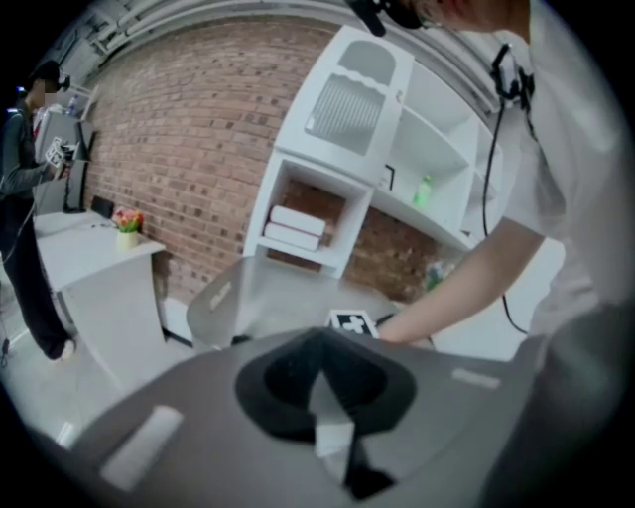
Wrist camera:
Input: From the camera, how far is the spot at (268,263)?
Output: Approximately 0.342m
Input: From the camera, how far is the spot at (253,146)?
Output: Approximately 0.586m
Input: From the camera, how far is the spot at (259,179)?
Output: Approximately 0.633m
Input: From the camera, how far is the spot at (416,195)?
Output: Approximately 0.569m
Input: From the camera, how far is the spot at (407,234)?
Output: Approximately 0.775m
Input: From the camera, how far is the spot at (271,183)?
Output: Approximately 0.367m
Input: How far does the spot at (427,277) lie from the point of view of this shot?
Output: Approximately 0.729m
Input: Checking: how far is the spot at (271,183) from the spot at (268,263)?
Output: Approximately 0.214m
